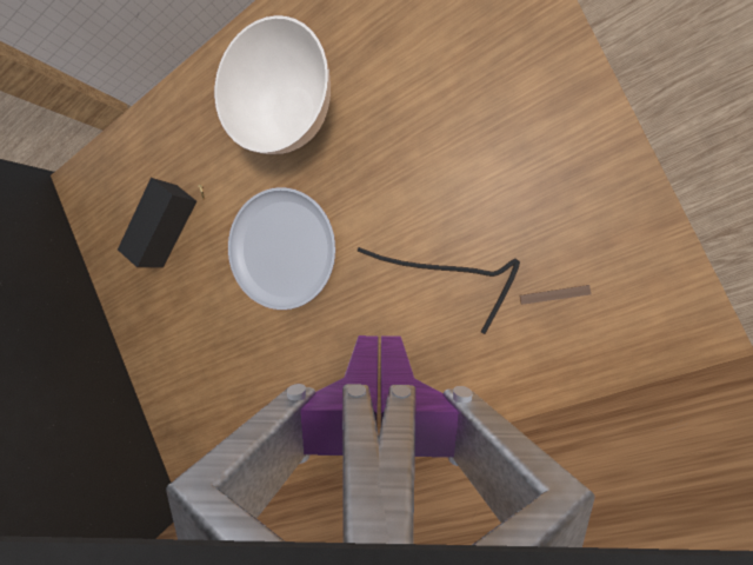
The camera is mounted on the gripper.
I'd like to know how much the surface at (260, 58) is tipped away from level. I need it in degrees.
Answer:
59
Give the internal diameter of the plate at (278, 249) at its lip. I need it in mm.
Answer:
172
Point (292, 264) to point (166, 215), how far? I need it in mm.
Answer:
216
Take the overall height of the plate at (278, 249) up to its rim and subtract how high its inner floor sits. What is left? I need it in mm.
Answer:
13
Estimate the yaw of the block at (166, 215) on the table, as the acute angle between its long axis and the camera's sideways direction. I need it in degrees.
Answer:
54
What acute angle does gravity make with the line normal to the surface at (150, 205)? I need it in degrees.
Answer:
0
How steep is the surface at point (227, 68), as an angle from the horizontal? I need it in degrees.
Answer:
76
